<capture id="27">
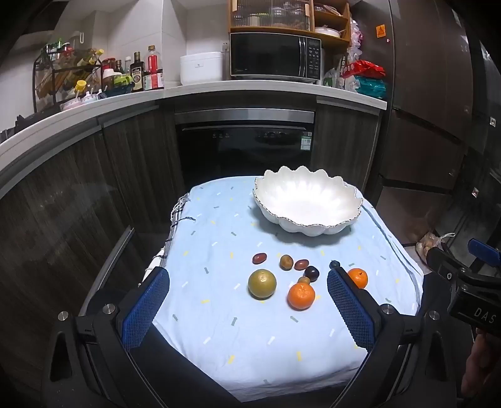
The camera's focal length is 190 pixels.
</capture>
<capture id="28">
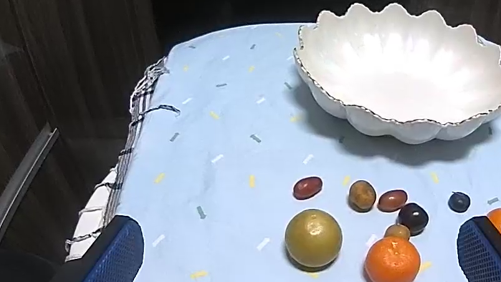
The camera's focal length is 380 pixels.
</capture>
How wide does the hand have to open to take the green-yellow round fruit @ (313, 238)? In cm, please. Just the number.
4.7

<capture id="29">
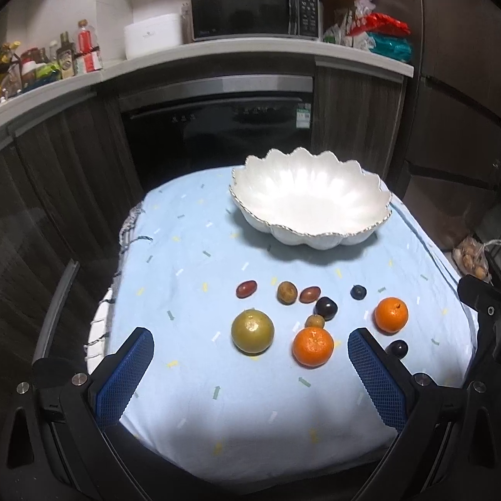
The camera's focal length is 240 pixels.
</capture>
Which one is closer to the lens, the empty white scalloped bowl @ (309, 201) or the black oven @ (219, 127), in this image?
empty white scalloped bowl

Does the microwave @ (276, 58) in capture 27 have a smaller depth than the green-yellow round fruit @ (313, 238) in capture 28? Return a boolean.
false

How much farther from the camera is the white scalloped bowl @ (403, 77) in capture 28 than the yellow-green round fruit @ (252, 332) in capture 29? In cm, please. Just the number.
29.4

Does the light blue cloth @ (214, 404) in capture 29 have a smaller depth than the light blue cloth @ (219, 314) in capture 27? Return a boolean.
true

